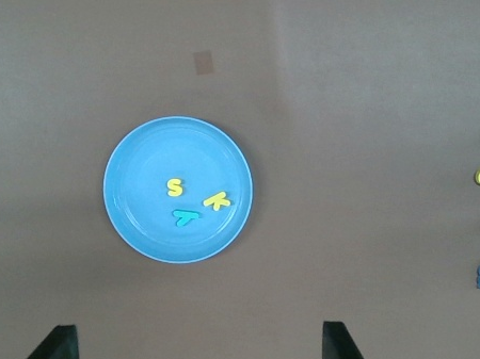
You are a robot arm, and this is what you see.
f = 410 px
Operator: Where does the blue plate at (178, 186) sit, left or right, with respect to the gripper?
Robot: left
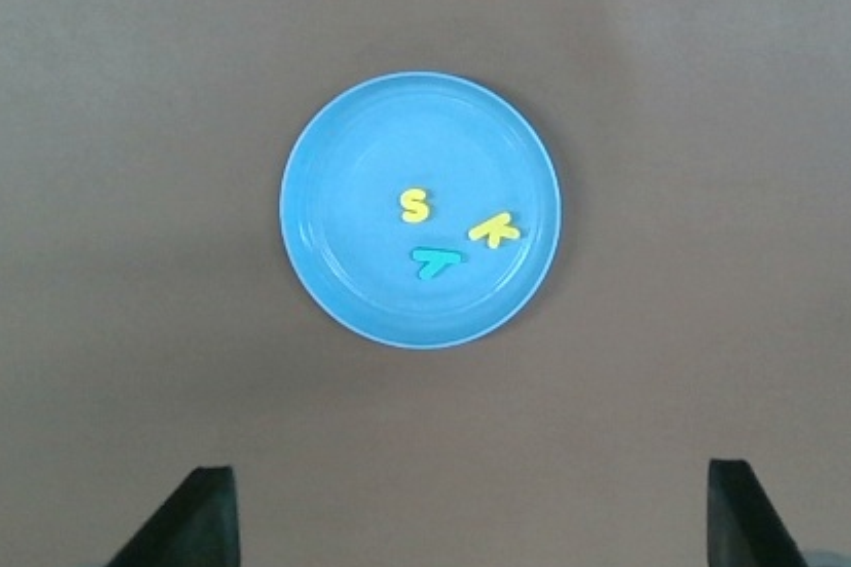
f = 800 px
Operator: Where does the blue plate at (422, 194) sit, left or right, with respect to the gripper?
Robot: left
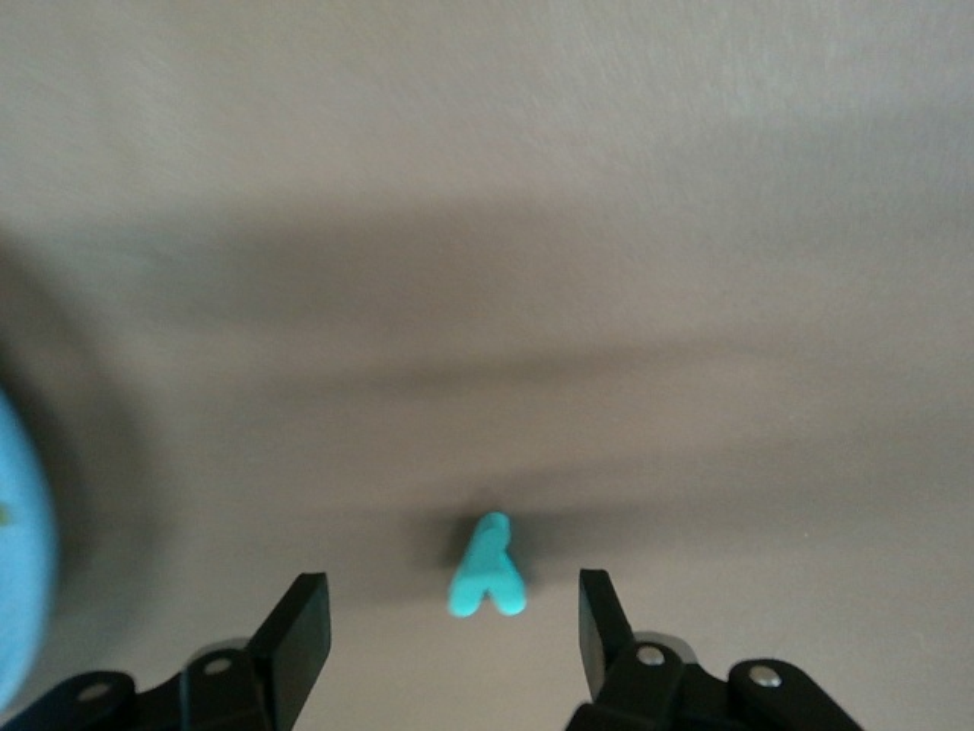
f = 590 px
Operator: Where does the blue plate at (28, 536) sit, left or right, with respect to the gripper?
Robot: left
